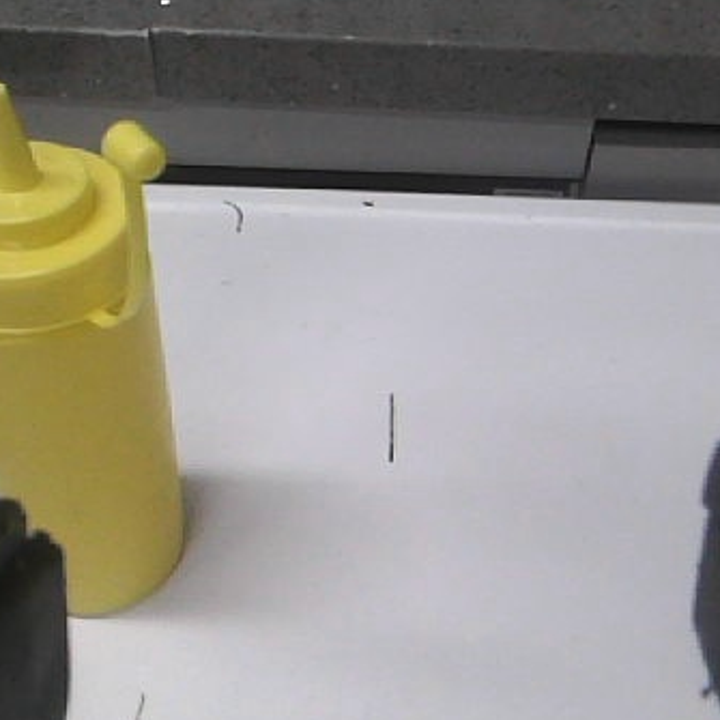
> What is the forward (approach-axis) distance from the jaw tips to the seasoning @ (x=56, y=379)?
16.7 cm in the pointing direction.
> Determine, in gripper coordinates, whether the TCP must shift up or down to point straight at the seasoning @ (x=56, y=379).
Shift down.
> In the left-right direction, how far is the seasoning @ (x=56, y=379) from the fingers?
Roughly 8.6 cm left for the seasoning @ (x=56, y=379).
